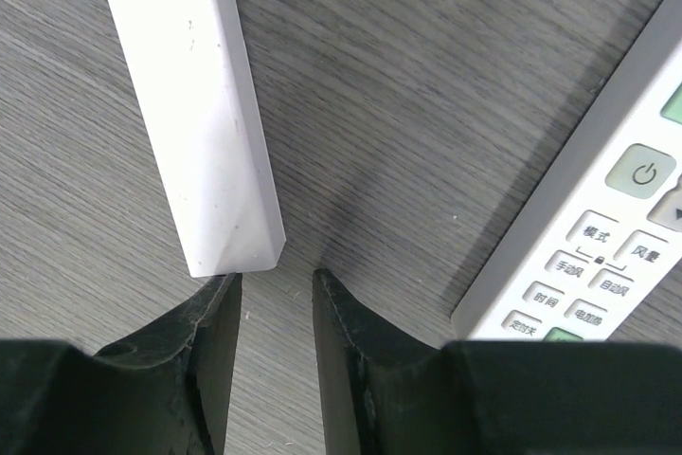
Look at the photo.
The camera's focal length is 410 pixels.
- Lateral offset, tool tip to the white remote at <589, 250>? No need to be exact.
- Right 88 mm.
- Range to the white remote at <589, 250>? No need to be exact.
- 113 mm.
